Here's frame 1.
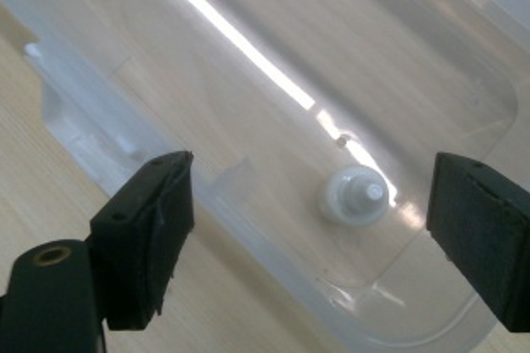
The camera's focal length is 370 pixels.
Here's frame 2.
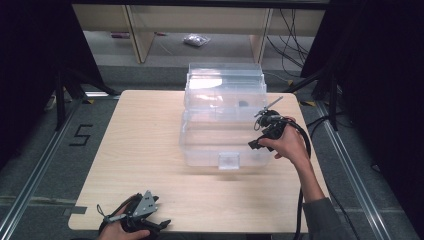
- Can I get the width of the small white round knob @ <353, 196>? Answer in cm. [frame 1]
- approx. 4.1 cm
